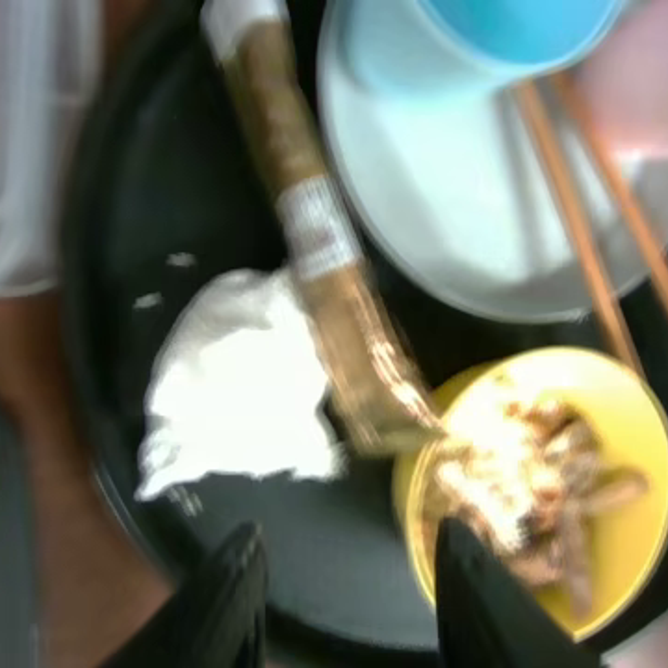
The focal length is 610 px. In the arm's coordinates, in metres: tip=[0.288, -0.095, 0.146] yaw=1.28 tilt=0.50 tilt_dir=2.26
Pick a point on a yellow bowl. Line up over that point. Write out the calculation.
Yellow bowl: at (587, 379)
Going straight down, the gripper lands at: (249, 413)
Gap right in the image ≈ 0.147 m
Gap up in the image ≈ 0.008 m
Image right, in the arm's axes = (cos(yaw), sin(yaw)) = (cos(1.28), sin(1.28)) = (0.287, 0.958)
Image up, in the arm's axes = (-sin(yaw), cos(yaw)) = (-0.958, 0.287)
Move = gap right × image right + gap up × image up = 0.147 × (0.287, 0.958) + 0.008 × (-0.958, 0.287) = (0.035, 0.143) m
Target = tip + move = (0.288, -0.095) + (0.035, 0.143) = (0.323, 0.048) m
Length of the move = √(0.035² + 0.143²) = 0.147 m
Lined up to begin with (within 0.02 m)? 0.147 ≥ 0.02, so no
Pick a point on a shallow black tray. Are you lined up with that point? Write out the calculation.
Shallow black tray: at (166, 195)
Going straight down, the gripper lands at: (249, 413)
Gap right in the image ≈ -0.028 m
Gap up in the image ≈ 0.079 m
Image right, in the arm's axes = (cos(yaw), sin(yaw)) = (cos(1.28), sin(1.28)) = (0.287, 0.958)
Image up, in the arm's axes = (-sin(yaw), cos(yaw)) = (-0.958, 0.287)
Move = gap right × image right + gap up × image up = -0.028 × (0.287, 0.958) + 0.079 × (-0.958, 0.287) = (-0.084, -0.004) m
Target = tip + move = (0.288, -0.095) + (-0.084, -0.004) = (0.204, -0.099) m
Length of the move = √((-0.084)² + (-0.004)²) = 0.084 m
Lined up (within 0.02 m)? 0.084 ≥ 0.02, so no
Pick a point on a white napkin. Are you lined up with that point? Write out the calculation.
White napkin: at (236, 388)
Going straight down, the gripper lands at: (249, 413)
Gap right in the image ≈ -0.005 m
Gap up in the image ≈ 0.009 m
Image right, in the arm's axes = (cos(yaw), sin(yaw)) = (cos(1.28), sin(1.28)) = (0.287, 0.958)
Image up, in the arm's axes = (-sin(yaw), cos(yaw)) = (-0.958, 0.287)
Move = gap right × image right + gap up × image up = -0.005 × (0.287, 0.958) + 0.009 × (-0.958, 0.287) = (-0.010, -0.002) m
Target = tip + move = (0.288, -0.095) + (-0.010, -0.002) = (0.278, -0.097) m
Length of the move = √((-0.010)² + (-0.002)²) = 0.010 m
Lined up (within 0.02 m)? 0.010 < 0.02, so yes
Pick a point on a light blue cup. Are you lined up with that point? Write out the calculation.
Light blue cup: at (431, 47)
Going straight down, the gripper lands at: (249, 413)
Gap right in the image ≈ 0.048 m
Gap up in the image ≈ 0.117 m
Image right, in the arm's axes = (cos(yaw), sin(yaw)) = (cos(1.28), sin(1.28)) = (0.287, 0.958)
Image up, in the arm's axes = (-sin(yaw), cos(yaw)) = (-0.958, 0.287)
Move = gap right × image right + gap up × image up = 0.048 × (0.287, 0.958) + 0.117 × (-0.958, 0.287) = (-0.098, 0.080) m
Target = tip + move = (0.288, -0.095) + (-0.098, 0.080) = (0.190, -0.015) m
Length of the move = √((-0.098)² + 0.080²) = 0.127 m
Lined up (within 0.02 m)? 0.127 ≥ 0.02, so no
